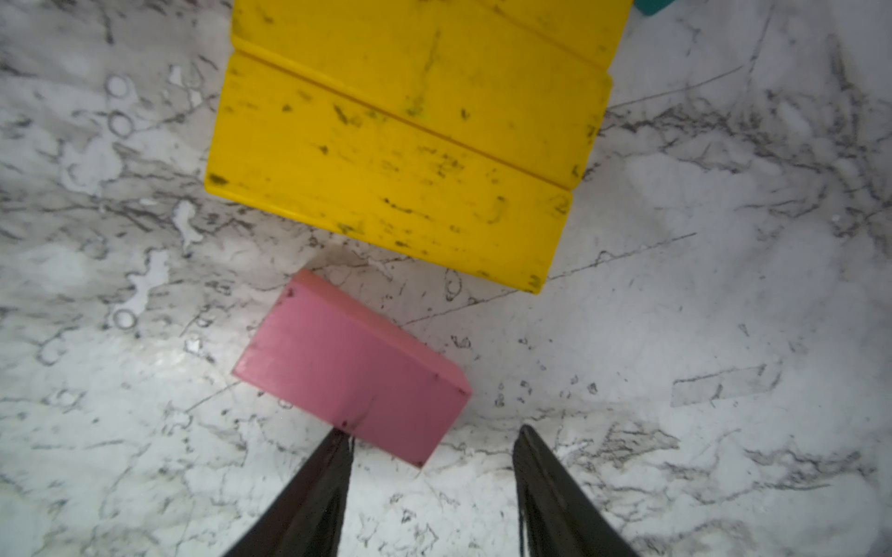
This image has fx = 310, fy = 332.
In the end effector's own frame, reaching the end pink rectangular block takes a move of 2.9 cm left, 3.3 cm up and 0.1 cm forward.
